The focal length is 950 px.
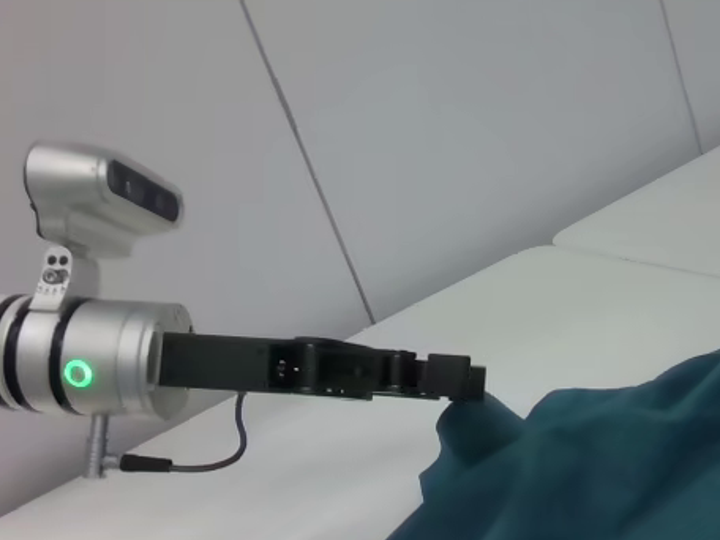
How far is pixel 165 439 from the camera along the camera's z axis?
2.658 feet

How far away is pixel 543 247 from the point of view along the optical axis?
2.853 ft

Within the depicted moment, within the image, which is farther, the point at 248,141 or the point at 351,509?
the point at 248,141

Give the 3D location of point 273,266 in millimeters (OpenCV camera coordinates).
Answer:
(-78, -3, 872)

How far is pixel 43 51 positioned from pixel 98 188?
0.40 meters

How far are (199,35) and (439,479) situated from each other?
0.46 meters

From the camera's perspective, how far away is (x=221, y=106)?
83.7 centimetres

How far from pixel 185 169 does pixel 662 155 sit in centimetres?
47.9

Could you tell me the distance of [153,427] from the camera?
2.744 feet

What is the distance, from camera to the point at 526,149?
3.031ft

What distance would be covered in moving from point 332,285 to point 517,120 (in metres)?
0.24

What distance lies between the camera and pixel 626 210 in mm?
873

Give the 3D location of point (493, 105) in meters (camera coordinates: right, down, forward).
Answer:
(0.127, -0.157, 0.906)

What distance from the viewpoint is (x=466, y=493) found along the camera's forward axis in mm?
492

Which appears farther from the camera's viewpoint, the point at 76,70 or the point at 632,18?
the point at 632,18

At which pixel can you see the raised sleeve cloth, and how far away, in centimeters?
[670, 518], 42.3 centimeters

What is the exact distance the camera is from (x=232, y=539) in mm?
589

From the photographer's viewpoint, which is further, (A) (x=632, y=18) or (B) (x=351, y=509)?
(A) (x=632, y=18)
